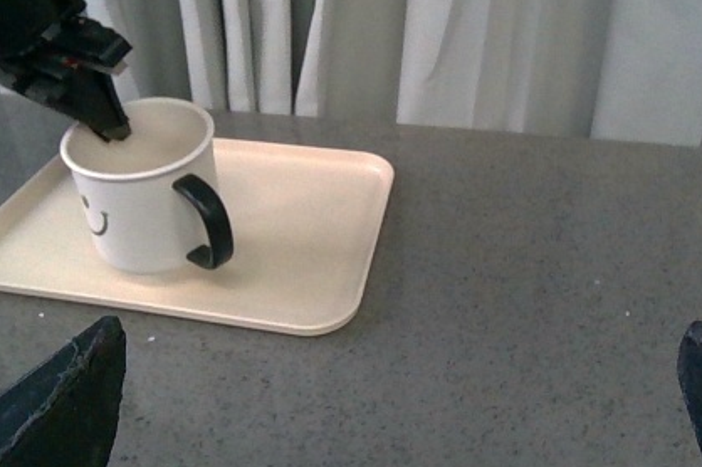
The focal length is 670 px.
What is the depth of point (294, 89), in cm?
69.7
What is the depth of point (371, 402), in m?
0.385
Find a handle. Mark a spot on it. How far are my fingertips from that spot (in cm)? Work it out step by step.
Where the fingertips would meet: pixel (400, 339), depth: about 10.0 cm
Handle: pixel (210, 256), depth: about 43.1 cm
Forward = object depth - fingertip depth = 43.1 - 10.0 = 33.1 cm
Right of the fingertips: about -9.6 cm
Down from the fingertips: about 2.1 cm
Distance = sqrt(forward^2 + right^2 + down^2) = sqrt(33.1^2 + (-9.6)^2 + 2.1^2) = 34.5 cm
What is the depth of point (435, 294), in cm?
46.2
